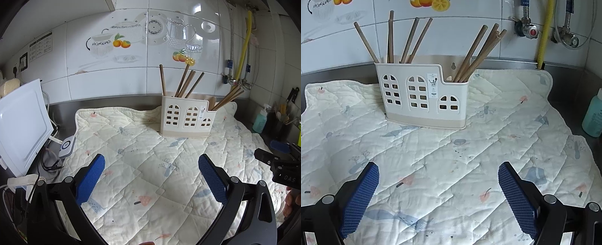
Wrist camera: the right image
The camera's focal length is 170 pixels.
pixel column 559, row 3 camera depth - 0.32 m
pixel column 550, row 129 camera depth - 0.37 m
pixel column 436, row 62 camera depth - 0.36 m
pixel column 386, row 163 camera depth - 0.29 m
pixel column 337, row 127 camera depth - 0.37 m
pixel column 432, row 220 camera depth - 0.21 m
